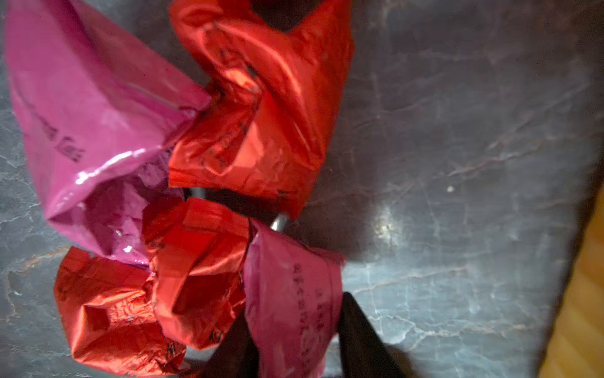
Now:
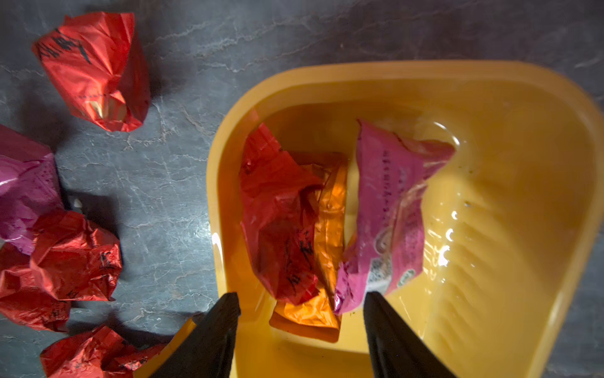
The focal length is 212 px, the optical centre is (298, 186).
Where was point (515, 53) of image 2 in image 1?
out of view
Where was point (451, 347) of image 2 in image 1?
out of view
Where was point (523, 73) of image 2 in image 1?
out of view
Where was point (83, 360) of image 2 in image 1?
out of view
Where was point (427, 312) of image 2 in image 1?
out of view
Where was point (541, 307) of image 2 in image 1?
out of view
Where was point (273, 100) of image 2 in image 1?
out of view
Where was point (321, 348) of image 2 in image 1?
out of view
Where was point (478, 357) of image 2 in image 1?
out of view
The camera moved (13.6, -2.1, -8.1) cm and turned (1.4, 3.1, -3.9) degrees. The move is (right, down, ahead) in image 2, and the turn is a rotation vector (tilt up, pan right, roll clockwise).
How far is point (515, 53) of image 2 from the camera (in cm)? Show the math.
In image 1: out of view, so can't triangulate
Depth by eye ≈ 12.7 cm
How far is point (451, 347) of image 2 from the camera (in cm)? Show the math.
In image 1: out of view, so can't triangulate
Depth by eye ≈ 15.9 cm
